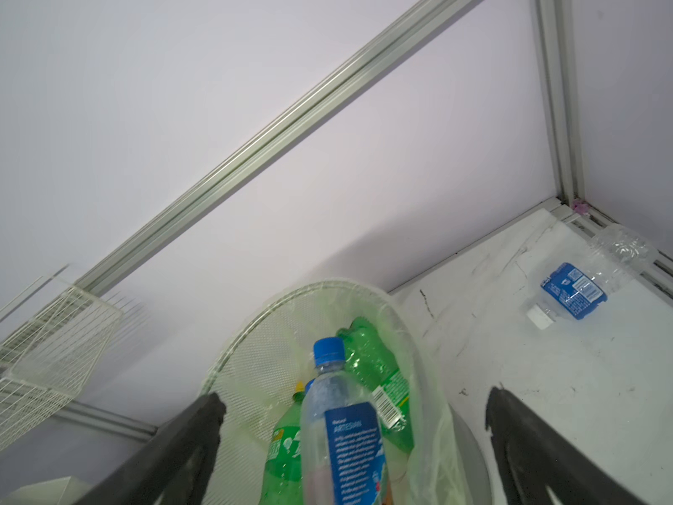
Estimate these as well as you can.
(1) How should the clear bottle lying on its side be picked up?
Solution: Grip it gently around the middle so the thin plastic doesn't get crushed.
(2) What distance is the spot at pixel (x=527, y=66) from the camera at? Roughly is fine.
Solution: 405 millimeters
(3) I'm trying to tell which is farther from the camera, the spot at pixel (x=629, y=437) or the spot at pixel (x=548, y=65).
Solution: the spot at pixel (x=548, y=65)
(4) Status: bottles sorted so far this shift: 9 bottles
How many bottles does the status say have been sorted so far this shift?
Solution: 9 bottles
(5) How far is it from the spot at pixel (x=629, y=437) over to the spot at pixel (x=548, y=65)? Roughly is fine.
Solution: 450 millimeters
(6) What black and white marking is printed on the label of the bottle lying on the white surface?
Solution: A barcode
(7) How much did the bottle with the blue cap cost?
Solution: Can't tell from the photo
